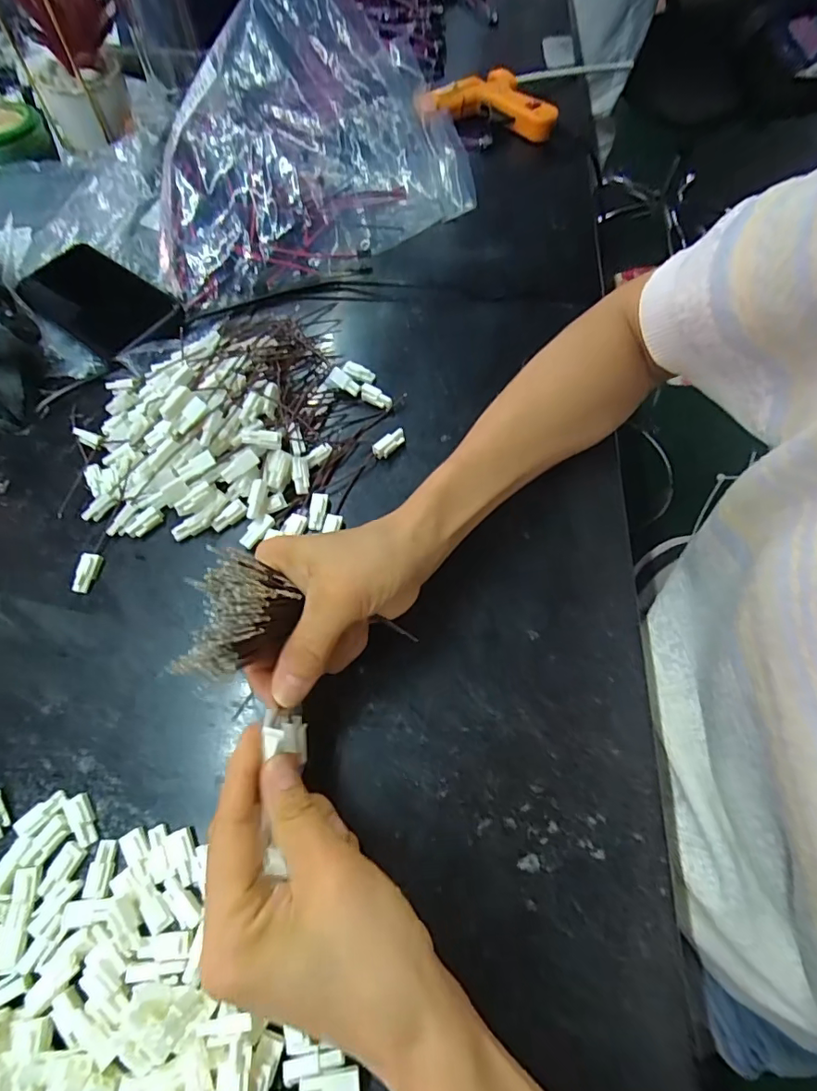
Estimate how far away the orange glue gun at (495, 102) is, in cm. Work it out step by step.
Endpoints: (419, 95), (553, 128)
Real span: about 14.5 cm
Span in the image = sqrt((553 - 419)^2 + (128 - 95)^2) = 138 px
Focal length: about 520 px
Depth = focal length * real span / span in the image = 520 * 14.5 / 138 = 54.6 cm
